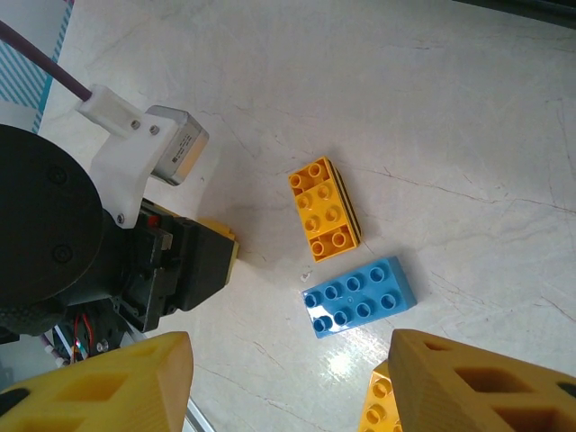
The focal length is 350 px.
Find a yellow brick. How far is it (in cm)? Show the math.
Location: (324, 209)
Edge pixels: (310, 163), (340, 253)
Apparent span = sqrt((340 - 310)**2 + (253 - 163)**2) = 95 px
Physical span ~ 6.2 cm
Distance from the camera = focal length * physical span / apparent span = 350 * 6.2 / 95 = 22.8 cm
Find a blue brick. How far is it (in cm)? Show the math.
Location: (360, 297)
Edge pixels: (310, 317), (407, 278)
Apparent span = sqrt((407 - 310)**2 + (317 - 278)**2) = 105 px
Physical span ~ 6.6 cm
Distance from the camera = focal length * physical span / apparent span = 350 * 6.6 / 105 = 22.0 cm
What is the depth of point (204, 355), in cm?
31.2
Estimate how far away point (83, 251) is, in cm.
12.4
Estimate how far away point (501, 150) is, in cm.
19.0
